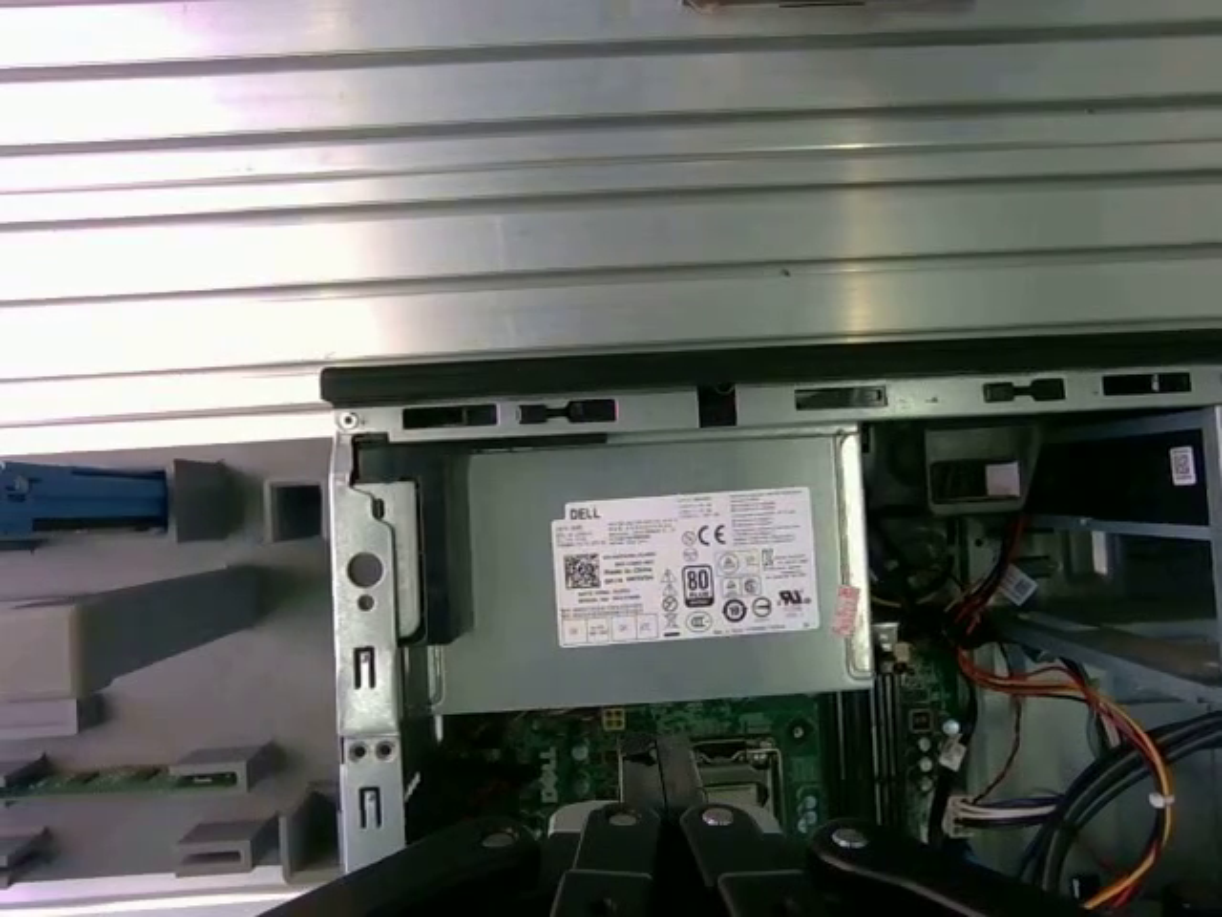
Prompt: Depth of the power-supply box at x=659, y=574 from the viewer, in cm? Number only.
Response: 22.2

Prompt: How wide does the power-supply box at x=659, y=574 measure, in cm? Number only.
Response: 7.4

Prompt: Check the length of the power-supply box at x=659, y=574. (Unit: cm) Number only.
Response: 10.9

